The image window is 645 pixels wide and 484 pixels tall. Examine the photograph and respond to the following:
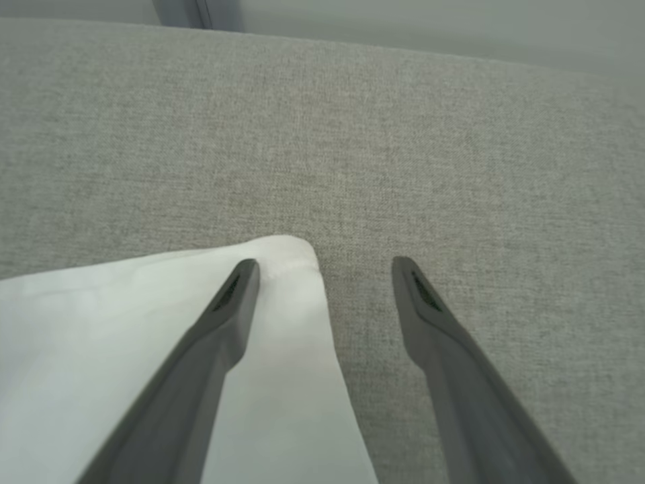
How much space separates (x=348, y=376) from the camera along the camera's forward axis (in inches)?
4.38

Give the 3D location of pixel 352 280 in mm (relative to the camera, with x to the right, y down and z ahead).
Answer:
(11, 14, 120)

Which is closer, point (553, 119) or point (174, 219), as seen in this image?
point (174, 219)

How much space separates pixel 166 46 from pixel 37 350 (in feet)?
0.44

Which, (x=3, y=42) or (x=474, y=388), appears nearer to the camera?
(x=474, y=388)

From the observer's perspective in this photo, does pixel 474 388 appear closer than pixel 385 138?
Yes

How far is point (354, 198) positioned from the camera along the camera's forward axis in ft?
0.42

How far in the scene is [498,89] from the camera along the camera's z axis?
0.16 m

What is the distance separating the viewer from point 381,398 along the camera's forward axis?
0.363 ft

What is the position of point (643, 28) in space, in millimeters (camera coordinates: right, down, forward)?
(365, -243, 363)

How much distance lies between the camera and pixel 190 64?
0.468ft

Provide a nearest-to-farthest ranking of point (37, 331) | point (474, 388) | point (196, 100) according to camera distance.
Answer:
point (474, 388) → point (37, 331) → point (196, 100)

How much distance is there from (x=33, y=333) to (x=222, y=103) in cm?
10.9

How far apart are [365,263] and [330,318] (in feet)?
0.08

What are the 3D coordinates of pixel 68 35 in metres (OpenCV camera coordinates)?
(-0.117, -0.096, 0.144)

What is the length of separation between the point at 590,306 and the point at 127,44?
22.5 centimetres

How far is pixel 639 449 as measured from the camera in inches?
4.65

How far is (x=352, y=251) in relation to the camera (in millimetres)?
123

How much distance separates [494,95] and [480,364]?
0.14 meters

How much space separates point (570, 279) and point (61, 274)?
18.8 centimetres

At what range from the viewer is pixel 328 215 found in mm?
126

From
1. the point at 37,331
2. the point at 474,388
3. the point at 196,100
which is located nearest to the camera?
the point at 474,388

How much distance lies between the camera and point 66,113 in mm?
126
